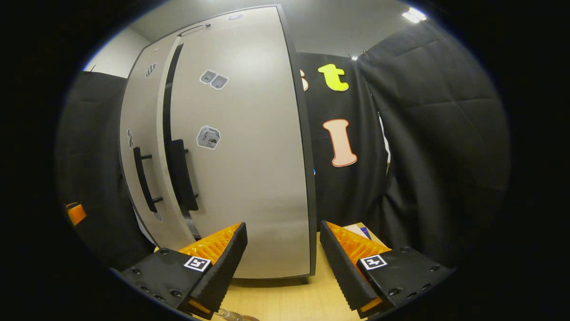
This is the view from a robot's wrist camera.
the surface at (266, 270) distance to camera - 30.3 centimeters
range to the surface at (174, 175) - 21.9 centimeters
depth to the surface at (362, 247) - 8.5 centimeters
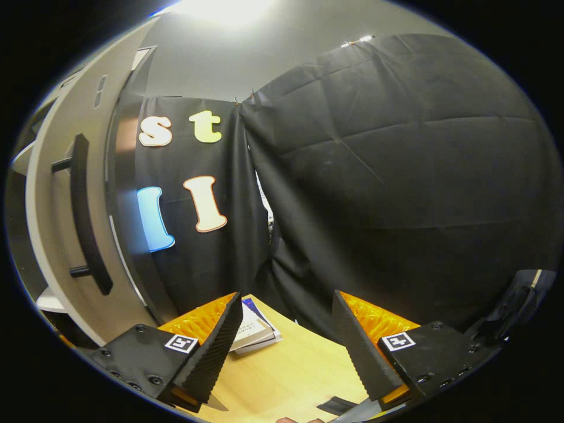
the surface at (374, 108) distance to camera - 49.1 centimeters
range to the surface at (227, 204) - 96.3 centimeters
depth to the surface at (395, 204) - 51.6 centimeters
